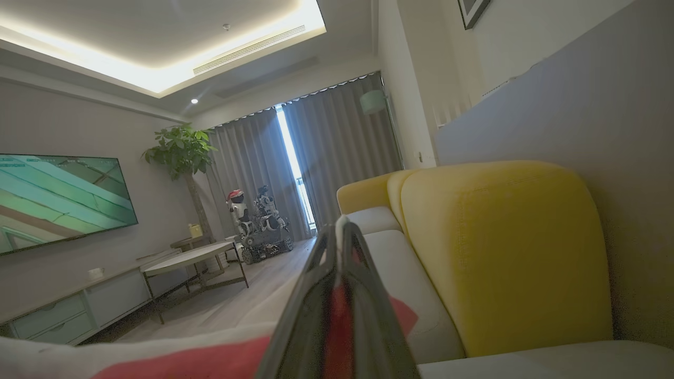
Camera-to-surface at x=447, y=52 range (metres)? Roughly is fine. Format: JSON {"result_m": 1.7}
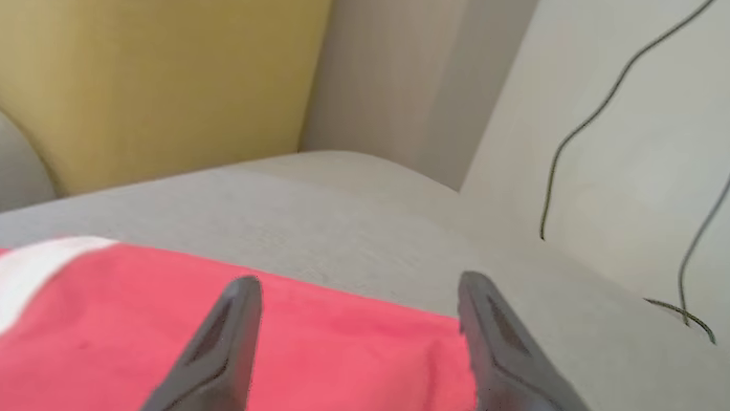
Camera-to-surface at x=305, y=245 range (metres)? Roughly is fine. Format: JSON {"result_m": 0.4}
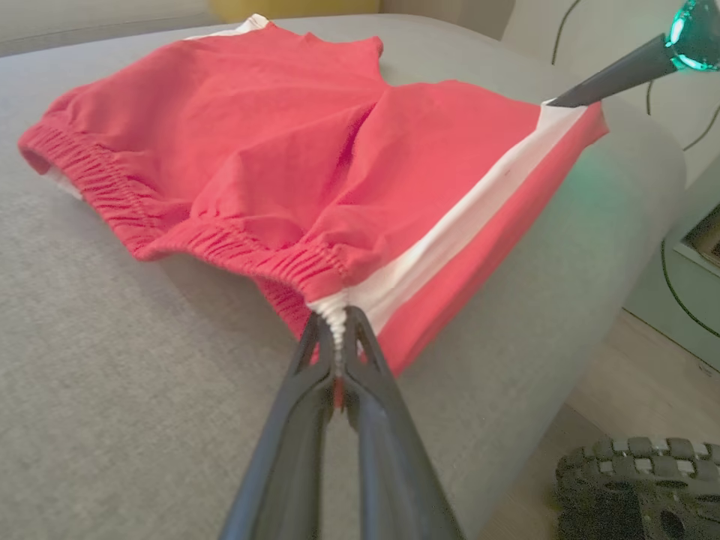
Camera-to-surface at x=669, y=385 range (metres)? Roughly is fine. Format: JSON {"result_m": 0.6}
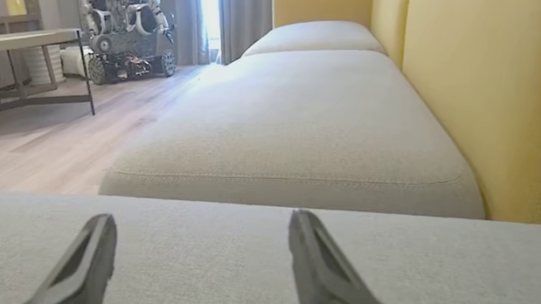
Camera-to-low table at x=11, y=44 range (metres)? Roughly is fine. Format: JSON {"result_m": 1.9}
